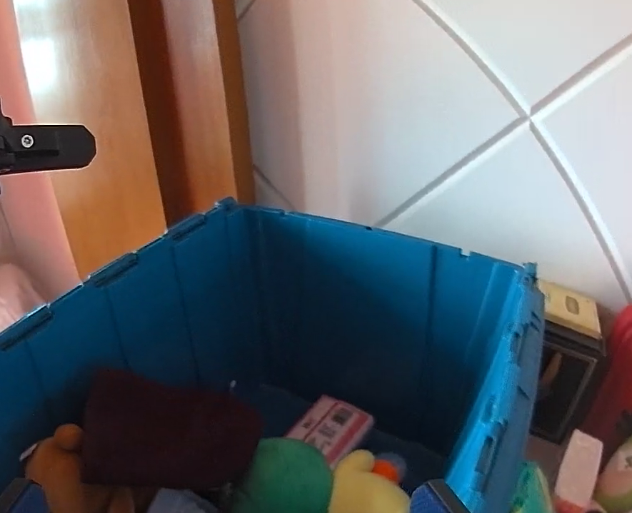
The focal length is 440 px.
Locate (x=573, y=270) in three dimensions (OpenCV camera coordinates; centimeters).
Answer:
(41.3, -0.1, 61.7)

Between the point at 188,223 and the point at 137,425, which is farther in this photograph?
the point at 188,223

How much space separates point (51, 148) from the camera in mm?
139

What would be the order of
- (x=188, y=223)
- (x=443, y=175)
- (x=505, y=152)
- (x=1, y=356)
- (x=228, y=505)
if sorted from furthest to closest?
(x=443, y=175), (x=505, y=152), (x=188, y=223), (x=228, y=505), (x=1, y=356)

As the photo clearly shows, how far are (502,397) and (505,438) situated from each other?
0.093 feet

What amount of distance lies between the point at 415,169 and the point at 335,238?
22.0 cm

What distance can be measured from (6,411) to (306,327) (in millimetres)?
402

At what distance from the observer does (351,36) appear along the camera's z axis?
2.024 ft

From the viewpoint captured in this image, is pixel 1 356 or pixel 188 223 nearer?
pixel 1 356

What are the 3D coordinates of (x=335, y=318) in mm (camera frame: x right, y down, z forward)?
(26, 82, 581)

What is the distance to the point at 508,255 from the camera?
0.660m

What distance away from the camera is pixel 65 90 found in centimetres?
66.2

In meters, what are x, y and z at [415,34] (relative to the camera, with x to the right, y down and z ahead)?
(0.158, -0.331, 0.581)

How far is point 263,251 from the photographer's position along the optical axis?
1.981 feet

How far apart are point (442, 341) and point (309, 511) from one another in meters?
0.270

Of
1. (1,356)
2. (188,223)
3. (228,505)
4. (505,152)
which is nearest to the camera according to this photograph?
(1,356)

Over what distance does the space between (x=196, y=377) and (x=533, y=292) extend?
1.380ft

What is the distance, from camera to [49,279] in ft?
3.904

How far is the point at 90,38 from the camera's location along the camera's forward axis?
59.5cm

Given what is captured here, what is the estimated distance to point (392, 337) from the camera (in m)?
0.547

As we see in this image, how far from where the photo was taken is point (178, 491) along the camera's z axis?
33.3 centimetres

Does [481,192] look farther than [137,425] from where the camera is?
Yes

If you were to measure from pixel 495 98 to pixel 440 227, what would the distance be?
0.752ft
